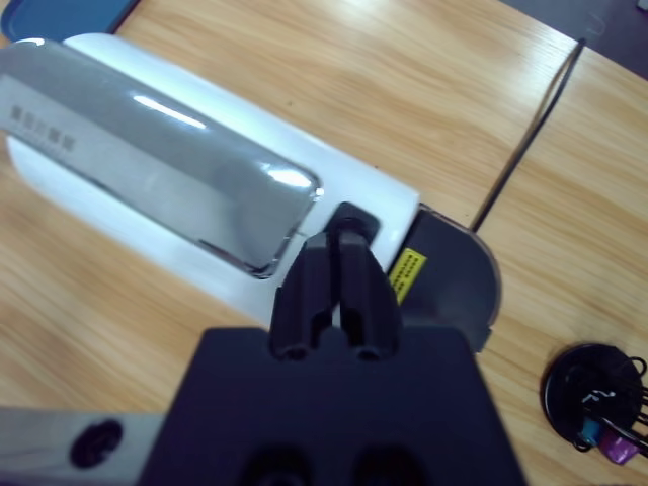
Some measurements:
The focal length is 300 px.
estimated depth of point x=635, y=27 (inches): 42
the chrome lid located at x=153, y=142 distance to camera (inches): 5
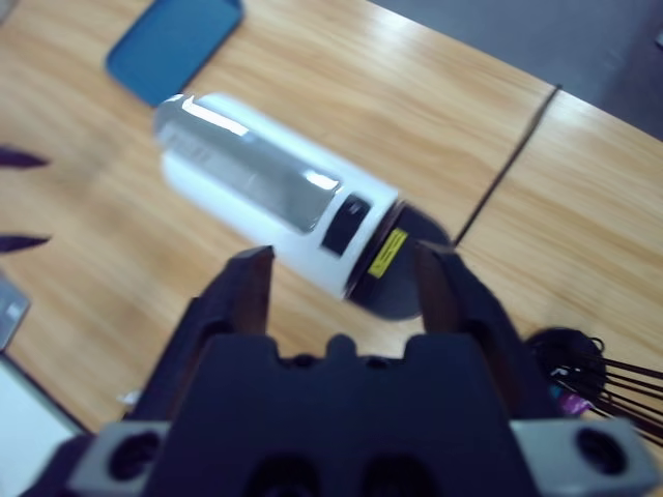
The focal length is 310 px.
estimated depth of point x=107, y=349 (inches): 18
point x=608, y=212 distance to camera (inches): 16
